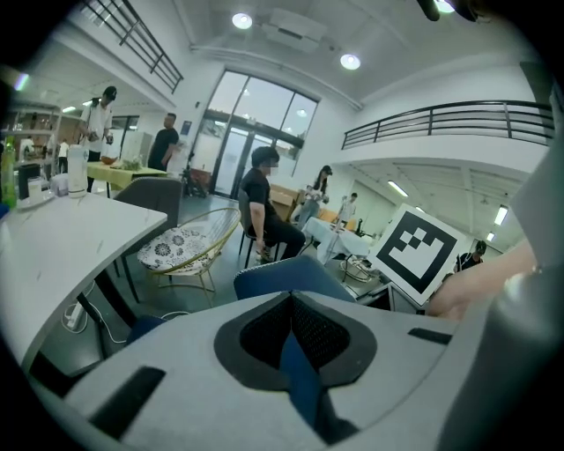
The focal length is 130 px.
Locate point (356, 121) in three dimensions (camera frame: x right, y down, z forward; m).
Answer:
(2.495, -3.713, 3.695)

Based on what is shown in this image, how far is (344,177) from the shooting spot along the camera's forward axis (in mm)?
4572

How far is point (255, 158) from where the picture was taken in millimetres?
1113

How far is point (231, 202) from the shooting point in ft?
13.219

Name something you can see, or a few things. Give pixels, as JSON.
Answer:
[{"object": "table", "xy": [63, 237]}, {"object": "chair", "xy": [286, 275]}, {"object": "backrest", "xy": [300, 371]}]

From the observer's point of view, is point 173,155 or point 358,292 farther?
point 173,155

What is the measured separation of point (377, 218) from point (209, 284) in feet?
21.909

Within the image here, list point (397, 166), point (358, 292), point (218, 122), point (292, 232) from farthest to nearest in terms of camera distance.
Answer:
1. point (218, 122)
2. point (397, 166)
3. point (358, 292)
4. point (292, 232)

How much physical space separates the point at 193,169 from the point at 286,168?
2977 millimetres

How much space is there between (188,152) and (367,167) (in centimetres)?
568.7

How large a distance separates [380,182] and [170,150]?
650.0 centimetres

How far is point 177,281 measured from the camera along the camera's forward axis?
2.844ft

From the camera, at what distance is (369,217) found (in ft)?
17.650

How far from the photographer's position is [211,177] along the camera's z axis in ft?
12.871

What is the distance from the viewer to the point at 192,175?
11.192 ft

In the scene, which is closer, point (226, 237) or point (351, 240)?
point (226, 237)

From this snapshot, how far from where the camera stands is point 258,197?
3.412 feet

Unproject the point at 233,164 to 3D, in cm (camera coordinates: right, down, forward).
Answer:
(-174.2, -200.8, 398.2)
